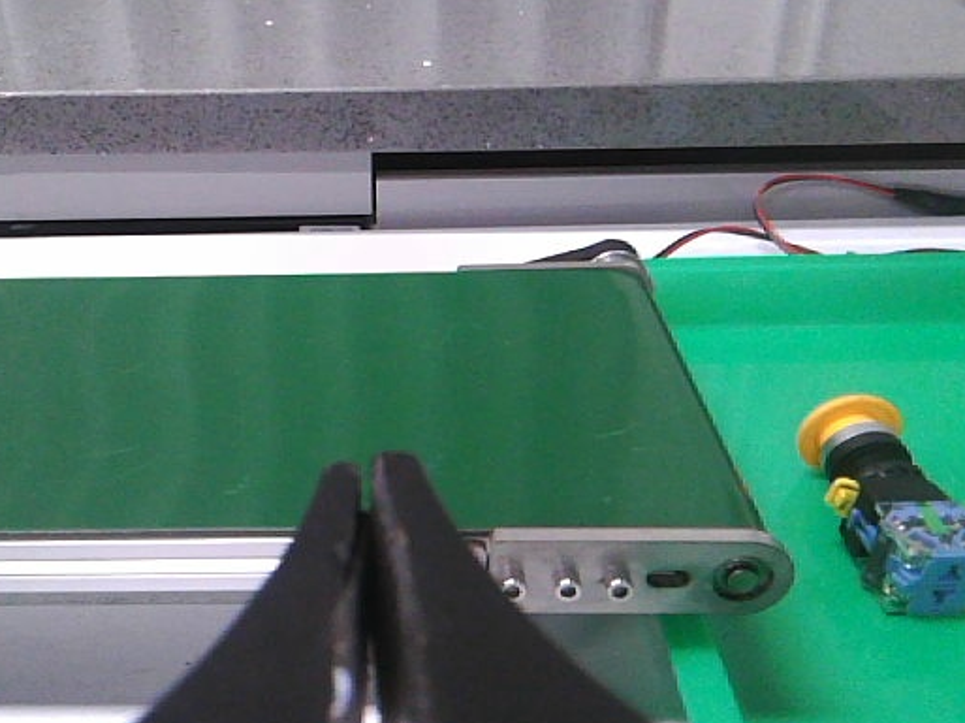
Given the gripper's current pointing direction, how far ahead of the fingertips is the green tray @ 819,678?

13 centimeters or so.

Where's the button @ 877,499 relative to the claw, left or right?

That's right.

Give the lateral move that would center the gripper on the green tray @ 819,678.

14 centimeters to the right.

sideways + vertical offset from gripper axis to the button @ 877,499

It's 17 centimeters to the right and 11 centimeters down.

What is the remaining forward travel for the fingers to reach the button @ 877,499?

17 centimeters from the fingertips.

